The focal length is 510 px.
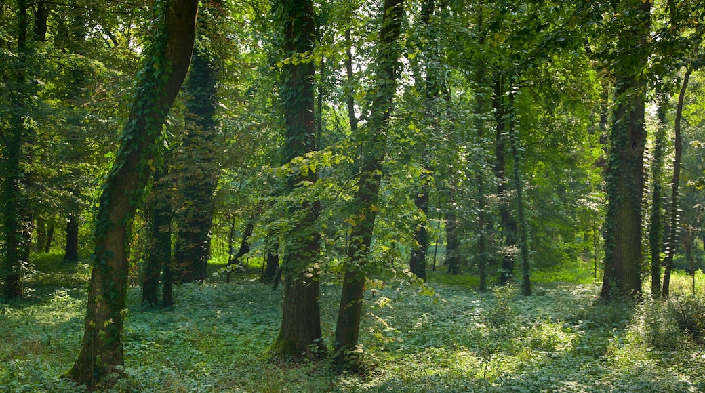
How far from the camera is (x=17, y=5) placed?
1738cm

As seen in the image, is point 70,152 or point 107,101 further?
point 70,152

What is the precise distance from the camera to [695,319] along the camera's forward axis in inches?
447

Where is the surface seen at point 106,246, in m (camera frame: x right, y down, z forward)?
(-3.83, 0.78, 7.98)

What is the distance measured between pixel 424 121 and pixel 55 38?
1667 centimetres

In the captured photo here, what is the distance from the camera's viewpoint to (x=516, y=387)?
24.6 ft

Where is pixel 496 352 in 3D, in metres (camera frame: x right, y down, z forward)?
(2.98, 3.23, 10.62)

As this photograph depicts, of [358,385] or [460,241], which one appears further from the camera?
[460,241]

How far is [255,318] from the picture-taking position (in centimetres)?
1452

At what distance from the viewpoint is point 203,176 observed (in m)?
14.9

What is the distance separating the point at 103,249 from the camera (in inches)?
313

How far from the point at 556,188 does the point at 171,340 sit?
72.2 ft

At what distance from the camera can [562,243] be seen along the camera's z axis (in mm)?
29438

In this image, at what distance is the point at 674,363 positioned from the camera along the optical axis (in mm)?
8797

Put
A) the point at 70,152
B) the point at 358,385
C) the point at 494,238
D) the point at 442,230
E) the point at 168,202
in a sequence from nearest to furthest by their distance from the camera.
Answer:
the point at 358,385 < the point at 168,202 < the point at 70,152 < the point at 494,238 < the point at 442,230

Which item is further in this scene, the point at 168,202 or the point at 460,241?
the point at 460,241

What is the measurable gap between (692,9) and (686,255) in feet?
115

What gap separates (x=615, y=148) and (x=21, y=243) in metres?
19.3

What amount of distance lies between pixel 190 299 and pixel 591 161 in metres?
22.5

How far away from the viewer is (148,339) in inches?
459

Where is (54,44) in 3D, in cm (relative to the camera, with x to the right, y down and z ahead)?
(-1099, -562, 1894)

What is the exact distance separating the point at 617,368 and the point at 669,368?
0.75 meters

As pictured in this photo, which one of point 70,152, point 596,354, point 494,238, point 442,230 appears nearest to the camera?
point 596,354
